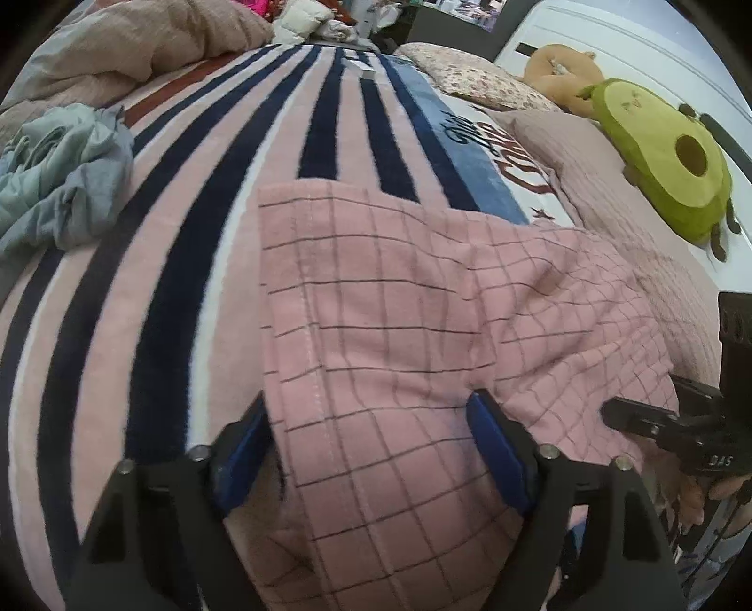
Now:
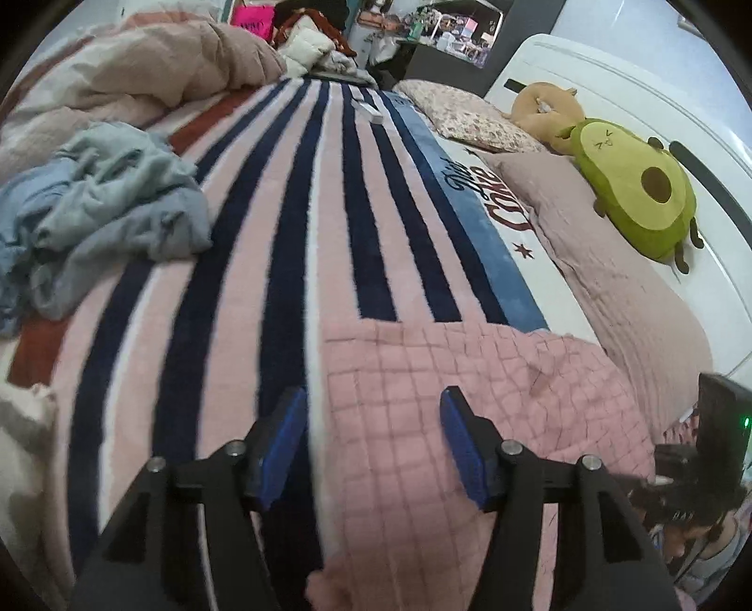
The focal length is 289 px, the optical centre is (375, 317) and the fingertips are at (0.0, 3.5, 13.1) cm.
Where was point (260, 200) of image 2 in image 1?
[193, 161]
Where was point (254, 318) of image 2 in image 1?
[138, 317]
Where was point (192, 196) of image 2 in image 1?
[97, 167]
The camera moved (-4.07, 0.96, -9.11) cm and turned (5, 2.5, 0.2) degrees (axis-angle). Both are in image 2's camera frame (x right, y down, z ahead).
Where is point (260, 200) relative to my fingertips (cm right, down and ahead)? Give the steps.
Match in image 1: (193, 161)
Lens distortion: too large to triangulate
Estimated depth ~ 28.5 cm
Right of the camera ~ -12.8 cm
Down from the camera ~ -13.0 cm
From the fingertips = (right, down, depth) - fingertips = (-12.8, -13.0, 28.5) - (0.0, 3.5, 13.1) = (-12.8, -16.5, 15.4) cm
Would the fingertips close on that exact spot? no
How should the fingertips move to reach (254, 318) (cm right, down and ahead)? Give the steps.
Match in image 1: (138, 317)
Lens distortion: too large to triangulate
Estimated depth ~ 19.7 cm
Right of the camera ~ -8.8 cm
Down from the camera ~ 0.1 cm
From the fingertips = (right, down, depth) - fingertips = (-8.8, 0.1, 19.7) - (0.0, 3.5, 13.1) = (-8.8, -3.4, 6.6) cm
Would the fingertips close on that exact spot? no
